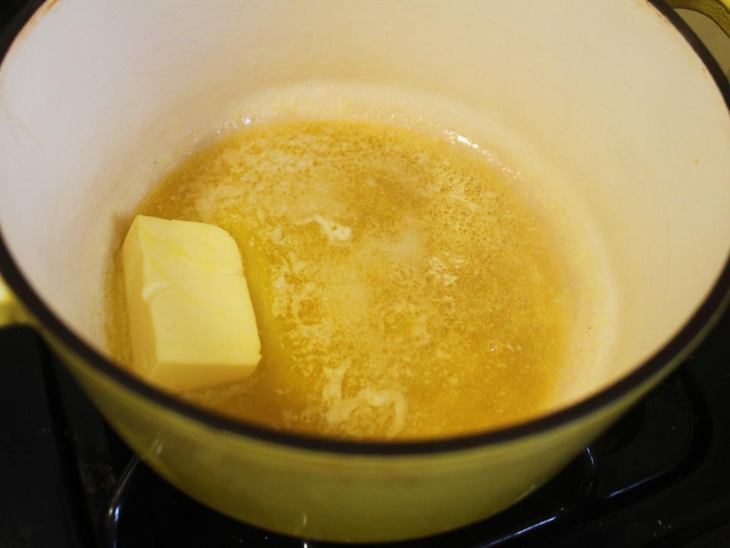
How far does the stick of butter at [187, 305] lie from the point of view of this shot? Tell me briefly.
Roughly 12.7 inches.
Not the length, the width: how wide is the stick of butter at [187, 305]? Tell me briefly.
Probably around 1.4 inches.
